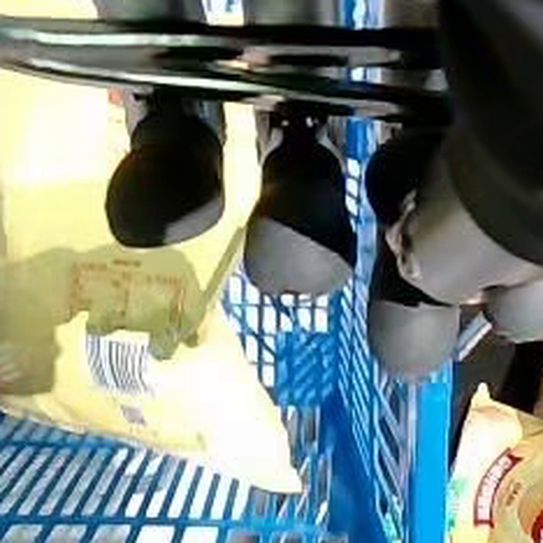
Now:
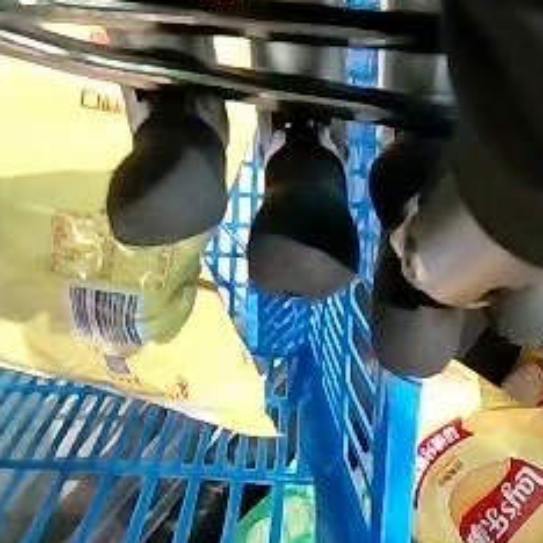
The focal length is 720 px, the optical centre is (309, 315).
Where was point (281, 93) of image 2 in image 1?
on the gripper
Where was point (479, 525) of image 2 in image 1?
out of view
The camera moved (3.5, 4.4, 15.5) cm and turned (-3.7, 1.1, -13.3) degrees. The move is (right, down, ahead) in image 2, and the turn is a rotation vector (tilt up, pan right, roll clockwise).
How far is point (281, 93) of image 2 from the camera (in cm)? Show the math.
Match in image 1: it moves with the camera, so can't triangulate
Depth by eye ≈ 12.3 cm
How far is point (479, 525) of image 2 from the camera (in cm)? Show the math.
Match in image 1: out of view, so can't triangulate
Depth by eye ≈ 52.6 cm
